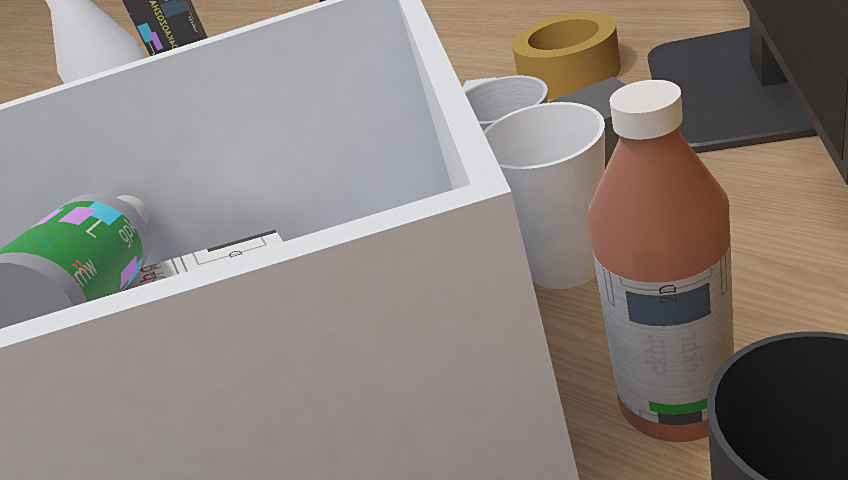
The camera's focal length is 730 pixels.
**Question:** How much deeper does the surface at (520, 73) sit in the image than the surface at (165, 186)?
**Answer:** 246 mm.

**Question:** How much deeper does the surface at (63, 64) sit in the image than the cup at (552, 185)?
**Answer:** 185 mm.

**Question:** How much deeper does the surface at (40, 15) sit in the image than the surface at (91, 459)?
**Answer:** 1629 mm.

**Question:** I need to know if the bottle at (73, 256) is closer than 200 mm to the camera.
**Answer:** No.

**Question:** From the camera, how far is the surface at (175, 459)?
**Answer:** 299 mm.

